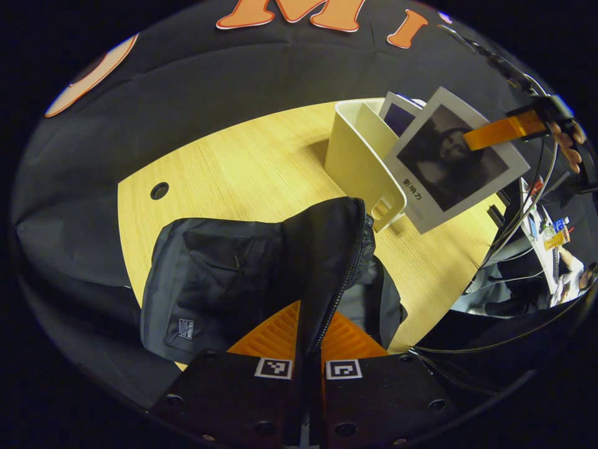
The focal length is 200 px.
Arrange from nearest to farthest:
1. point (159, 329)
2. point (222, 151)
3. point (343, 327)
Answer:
point (343, 327) < point (159, 329) < point (222, 151)

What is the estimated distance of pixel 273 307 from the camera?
10.98 inches

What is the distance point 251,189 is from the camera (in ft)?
1.450

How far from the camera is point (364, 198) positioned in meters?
0.386

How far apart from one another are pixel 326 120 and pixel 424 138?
0.438 m

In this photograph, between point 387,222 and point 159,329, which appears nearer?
point 159,329

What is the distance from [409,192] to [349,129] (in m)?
0.161

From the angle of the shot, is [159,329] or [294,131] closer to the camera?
[159,329]

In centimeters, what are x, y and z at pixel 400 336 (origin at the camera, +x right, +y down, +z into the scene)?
(20.3, 25.7, 30.7)

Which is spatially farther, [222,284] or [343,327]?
[222,284]

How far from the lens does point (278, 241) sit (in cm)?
33.0

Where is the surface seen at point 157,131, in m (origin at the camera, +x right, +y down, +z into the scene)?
(-0.387, -0.288, 0.383)

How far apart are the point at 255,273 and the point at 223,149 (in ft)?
1.324

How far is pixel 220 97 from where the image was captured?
40.1 cm

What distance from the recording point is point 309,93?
0.530 metres

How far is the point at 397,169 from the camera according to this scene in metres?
0.304

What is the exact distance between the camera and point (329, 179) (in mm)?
465

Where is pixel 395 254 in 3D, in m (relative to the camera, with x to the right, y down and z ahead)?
(0.208, 0.072, 0.388)

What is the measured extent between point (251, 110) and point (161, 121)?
27.9 cm

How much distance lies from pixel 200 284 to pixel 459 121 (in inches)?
19.01

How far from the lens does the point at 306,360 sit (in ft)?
0.240

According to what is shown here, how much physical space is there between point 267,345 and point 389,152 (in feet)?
1.149

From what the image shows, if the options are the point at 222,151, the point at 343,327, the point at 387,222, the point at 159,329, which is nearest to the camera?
the point at 343,327
